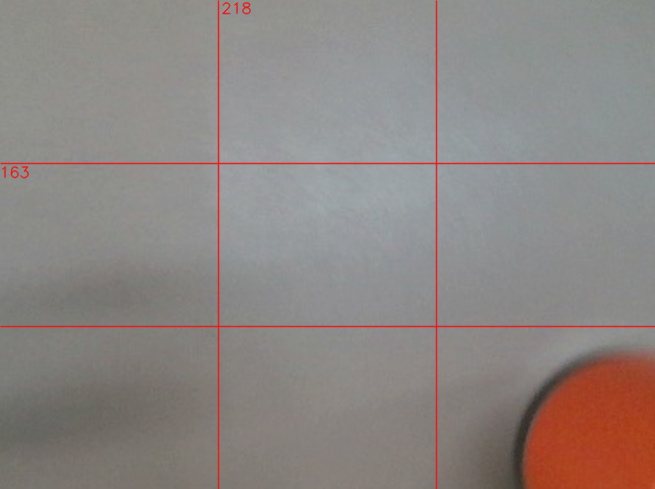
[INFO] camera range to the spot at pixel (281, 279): 0.539 m.
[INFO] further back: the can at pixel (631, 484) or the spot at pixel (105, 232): The spot at pixel (105, 232).
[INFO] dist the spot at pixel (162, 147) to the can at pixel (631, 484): 0.406 m.
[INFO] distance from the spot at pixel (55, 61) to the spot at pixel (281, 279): 0.244 m.
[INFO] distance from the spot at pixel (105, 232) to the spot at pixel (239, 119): 0.139 m.
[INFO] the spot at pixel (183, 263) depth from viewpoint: 0.527 m.
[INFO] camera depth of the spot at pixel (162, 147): 0.520 m.
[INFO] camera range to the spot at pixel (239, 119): 0.528 m.
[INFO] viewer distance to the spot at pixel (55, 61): 0.506 m.
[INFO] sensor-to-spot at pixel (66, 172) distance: 0.510 m.
